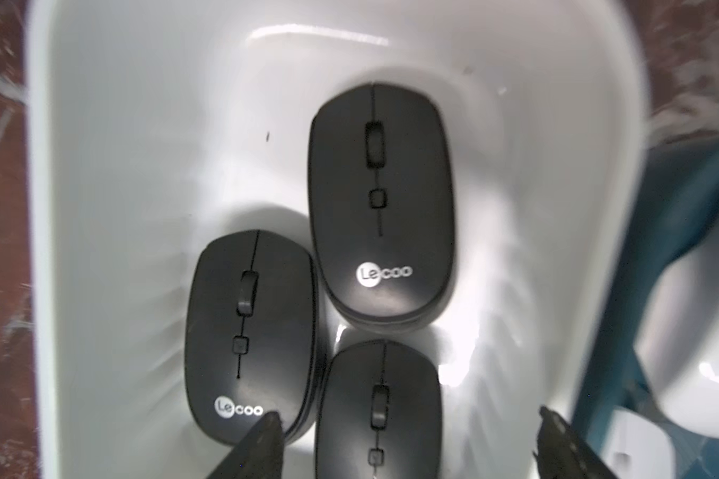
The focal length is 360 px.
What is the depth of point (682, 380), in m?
0.150
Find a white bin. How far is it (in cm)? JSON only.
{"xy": [203, 24], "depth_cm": 13.0}
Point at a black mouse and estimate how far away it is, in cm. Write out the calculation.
Location: (380, 181)
Opposite edges: (310, 214), (453, 202)
Span in pixels = sqrt((453 - 310)^2 + (214 - 202)^2) = 144 px
Physical span ≈ 5.5 cm
Distance from the camera = focal length * physical span / span in pixels = 360 * 5.5 / 144 = 13.8 cm
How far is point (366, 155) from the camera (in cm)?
13.5
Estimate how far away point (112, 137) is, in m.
0.121
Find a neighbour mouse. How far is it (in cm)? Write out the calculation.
Location: (253, 348)
Opposite edges: (186, 339), (316, 334)
Span in pixels = sqrt((316 - 186)^2 + (339 - 334)^2) = 130 px
Physical span ≈ 5.4 cm
Distance from the camera = focal length * physical span / span in pixels = 360 * 5.4 / 130 = 15.0 cm
